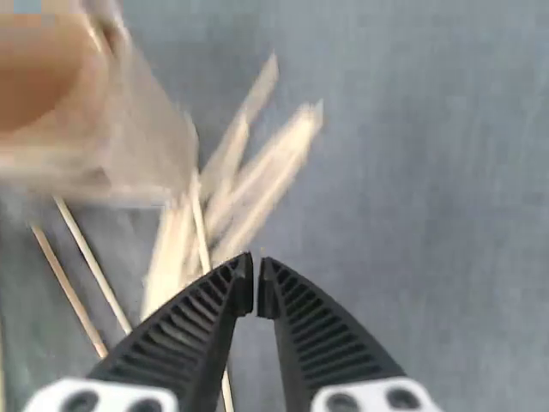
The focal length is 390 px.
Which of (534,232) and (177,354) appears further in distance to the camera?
(534,232)

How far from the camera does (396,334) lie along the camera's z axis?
295 millimetres

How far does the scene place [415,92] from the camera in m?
0.320

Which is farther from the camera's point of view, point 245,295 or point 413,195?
point 413,195

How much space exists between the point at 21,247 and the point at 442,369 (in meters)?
0.338

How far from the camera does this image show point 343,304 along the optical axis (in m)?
0.298

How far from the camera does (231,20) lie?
33.2 centimetres

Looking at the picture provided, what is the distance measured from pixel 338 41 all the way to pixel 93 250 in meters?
0.262

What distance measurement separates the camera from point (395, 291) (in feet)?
0.980

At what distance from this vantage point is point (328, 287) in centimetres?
30.0

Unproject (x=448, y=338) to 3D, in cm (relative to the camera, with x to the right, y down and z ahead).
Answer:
(12.5, 10.0, 29.5)

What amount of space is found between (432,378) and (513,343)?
0.068 metres

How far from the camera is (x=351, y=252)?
0.993 feet

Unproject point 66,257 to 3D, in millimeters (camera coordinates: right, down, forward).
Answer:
(-169, 40, 303)

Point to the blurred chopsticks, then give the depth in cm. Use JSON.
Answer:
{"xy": [249, 188], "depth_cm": 30.8}

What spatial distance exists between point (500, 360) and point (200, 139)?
289 millimetres

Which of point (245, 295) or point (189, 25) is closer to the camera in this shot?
point (245, 295)

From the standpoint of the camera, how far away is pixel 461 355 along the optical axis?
29.4 cm
